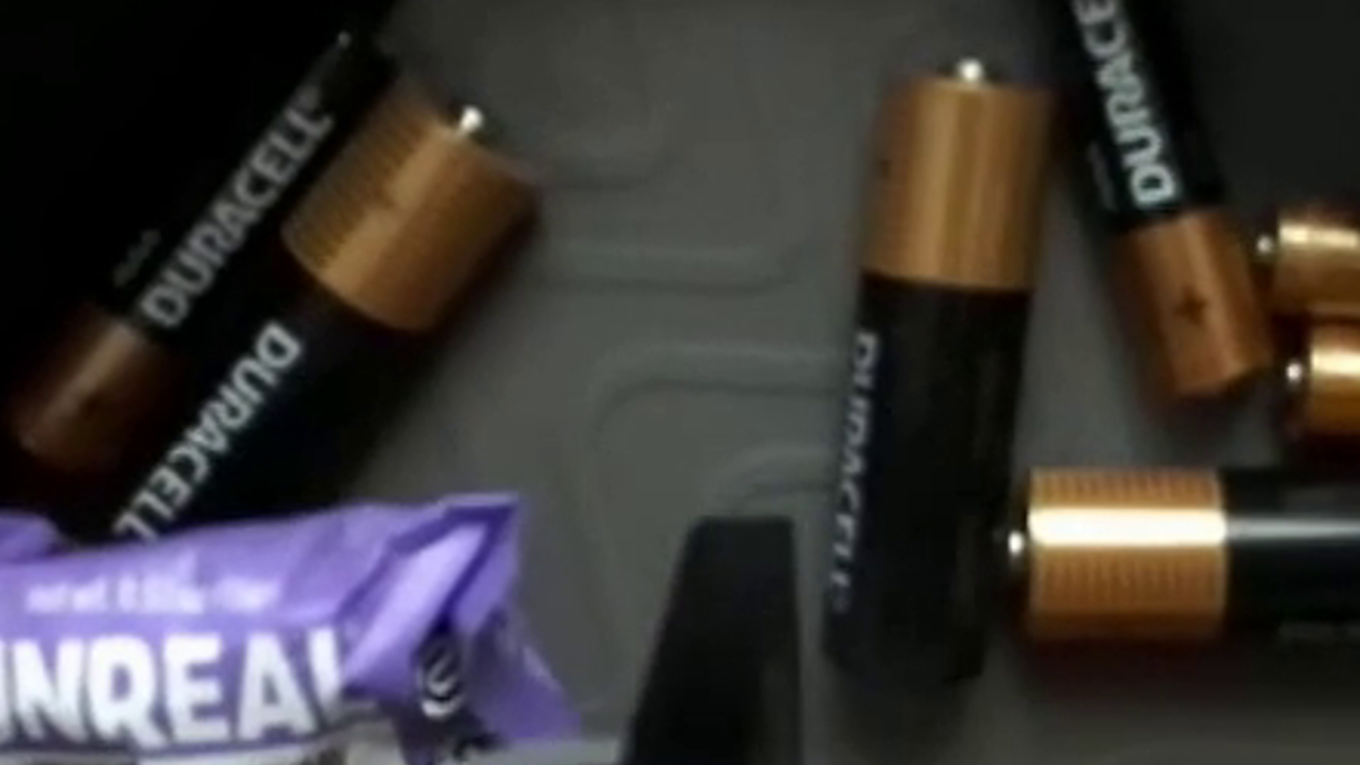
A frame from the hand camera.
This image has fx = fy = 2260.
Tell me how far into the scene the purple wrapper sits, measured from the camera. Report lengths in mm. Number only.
156

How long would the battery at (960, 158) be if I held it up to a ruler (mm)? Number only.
49

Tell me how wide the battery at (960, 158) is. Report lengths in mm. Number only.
13

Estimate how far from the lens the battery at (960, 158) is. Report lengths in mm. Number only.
174

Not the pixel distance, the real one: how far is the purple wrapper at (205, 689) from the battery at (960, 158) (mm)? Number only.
67

